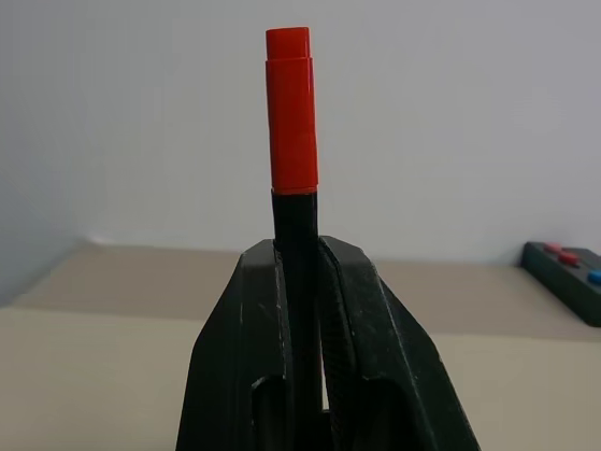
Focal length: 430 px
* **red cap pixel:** (291, 111)
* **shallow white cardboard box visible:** no
